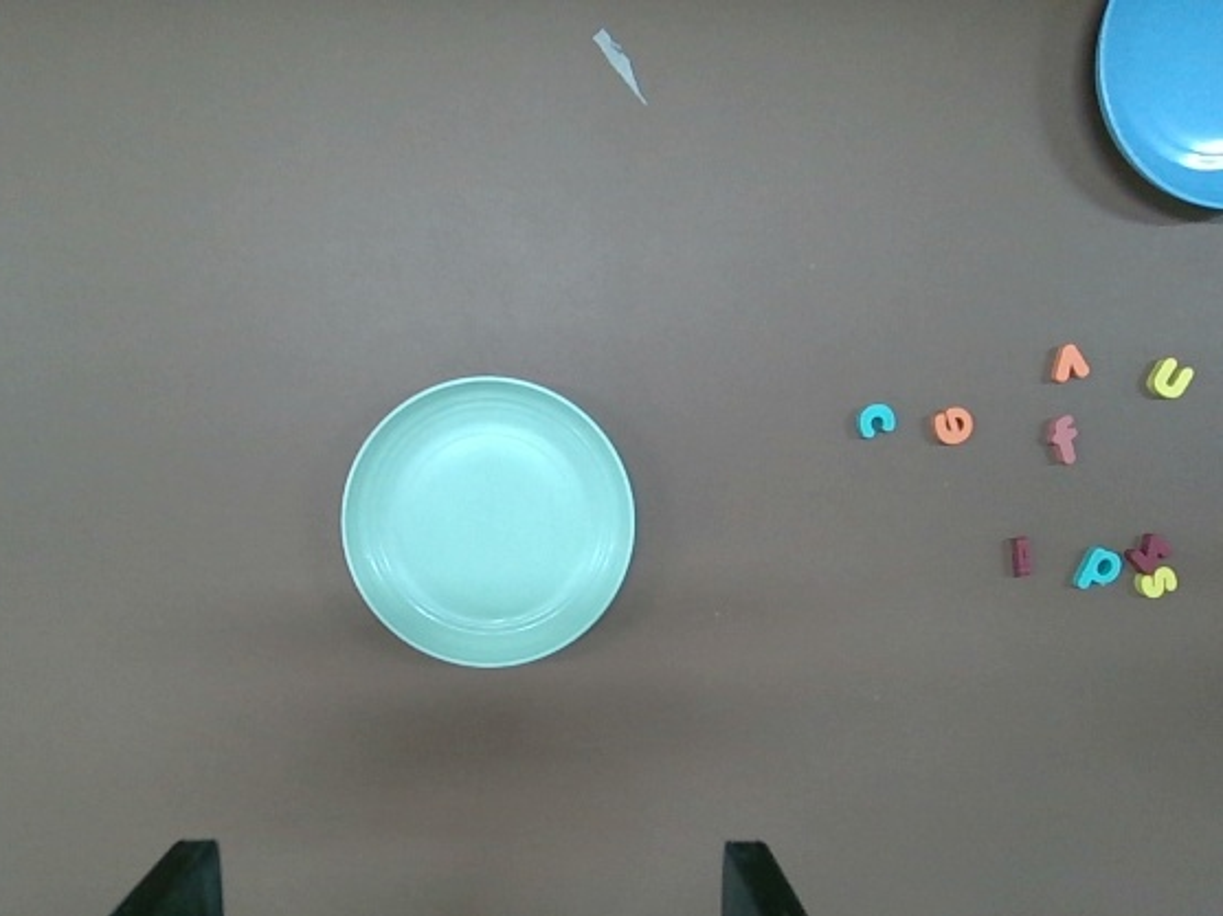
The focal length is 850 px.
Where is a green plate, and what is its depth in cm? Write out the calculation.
Position in the image: (488, 495)
Opposite edges: (343, 522), (633, 522)
Size in the image = 633 - 343 = 290 px
True size ≈ 19.5 cm
Distance = focal length * true size / size in the image = 850 * 19.5 / 290 = 57.2 cm
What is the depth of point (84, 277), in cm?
56.8
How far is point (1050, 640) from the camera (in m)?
0.616
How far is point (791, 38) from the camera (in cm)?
55.3
